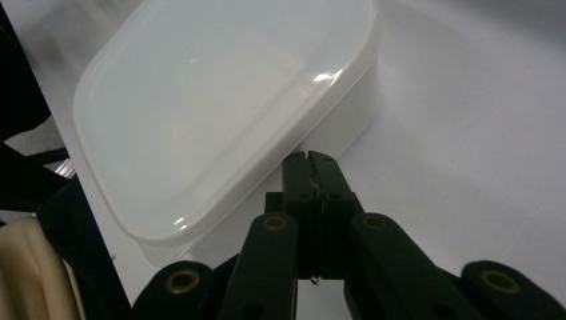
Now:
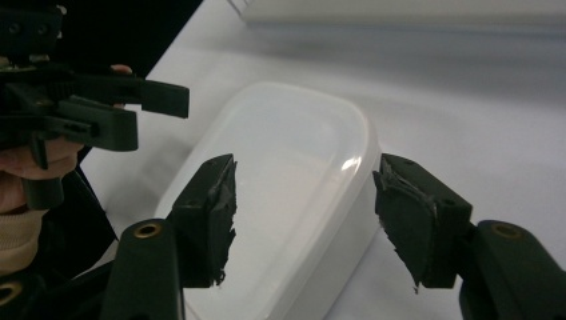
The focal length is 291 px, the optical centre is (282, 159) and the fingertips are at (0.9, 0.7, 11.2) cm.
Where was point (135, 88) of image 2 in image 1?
out of view
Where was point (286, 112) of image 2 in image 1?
out of view
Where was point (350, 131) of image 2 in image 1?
[344, 27]
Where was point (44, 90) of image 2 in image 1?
out of view
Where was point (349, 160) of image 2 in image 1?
[324, 73]
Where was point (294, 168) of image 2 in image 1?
[258, 61]
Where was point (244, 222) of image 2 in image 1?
[184, 113]
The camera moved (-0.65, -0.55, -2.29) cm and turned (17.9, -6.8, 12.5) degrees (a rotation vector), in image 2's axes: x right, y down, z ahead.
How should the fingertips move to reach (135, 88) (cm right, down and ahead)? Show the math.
In image 1: out of view, so can't triangulate
Depth: about 21.9 cm
Right of the camera = (x - centre x) * depth / focal length = (135 - 282) * 21.9 / 291 = -11.1 cm
Down from the camera = (y - centre y) * depth / focal length = (88 - 159) * 21.9 / 291 = -5.3 cm
Offset = (right, down, depth) - fingertips = (-11.1, -5.3, 21.9) - (0.9, 0.7, 11.2) = (-12.0, -6.0, 10.7) cm
Is that point where the fingertips would close? no
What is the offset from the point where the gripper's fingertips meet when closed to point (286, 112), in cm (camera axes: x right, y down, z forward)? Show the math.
In image 1: out of view, so can't triangulate
Depth: about 15.6 cm
Right of the camera = (x - centre x) * depth / focal length = (286 - 282) * 15.6 / 291 = 0.2 cm
Down from the camera = (y - centre y) * depth / focal length = (112 - 159) * 15.6 / 291 = -2.5 cm
Offset = (right, down, depth) - fingertips = (0.2, -2.5, 15.6) - (0.9, 0.7, 11.2) = (-0.7, -3.2, 4.4) cm
Is that point where the fingertips would close? no
